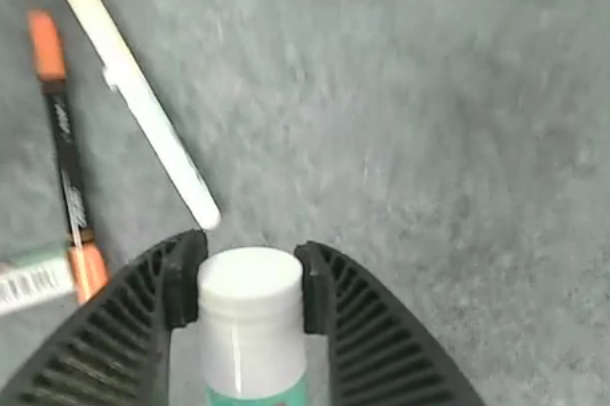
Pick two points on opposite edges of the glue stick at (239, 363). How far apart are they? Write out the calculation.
Actual size ≈ 2.1 cm
Endpoints: (201, 365), (306, 361)
Apparent size = √((306 - 201)² + (365 - 361)²) = 105 px
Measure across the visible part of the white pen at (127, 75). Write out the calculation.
Actual size ≈ 1.5 cm
Endpoints: (109, 86), (139, 69)
Apparent size = √((139 - 109)² + (86 - 69)²) = 34 px
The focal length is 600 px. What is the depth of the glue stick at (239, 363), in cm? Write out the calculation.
Depth = focal length × actual size / apparent size = 600 × 2.1 / 105 = 12.0 cm
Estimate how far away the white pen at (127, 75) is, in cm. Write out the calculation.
Depth = focal length × actual size / apparent size = 600 × 1.5 / 34 = 26.5 cm
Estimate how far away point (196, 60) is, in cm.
27.9
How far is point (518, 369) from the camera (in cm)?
30.7
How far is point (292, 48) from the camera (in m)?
0.284
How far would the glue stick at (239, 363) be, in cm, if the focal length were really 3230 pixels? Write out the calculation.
Depth = focal length × actual size / apparent size = 3230 × 2.1 / 105 = 64.6 cm
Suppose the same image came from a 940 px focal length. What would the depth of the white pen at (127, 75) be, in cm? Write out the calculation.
Depth = focal length × actual size / apparent size = 940 × 1.5 / 34 = 41.5 cm
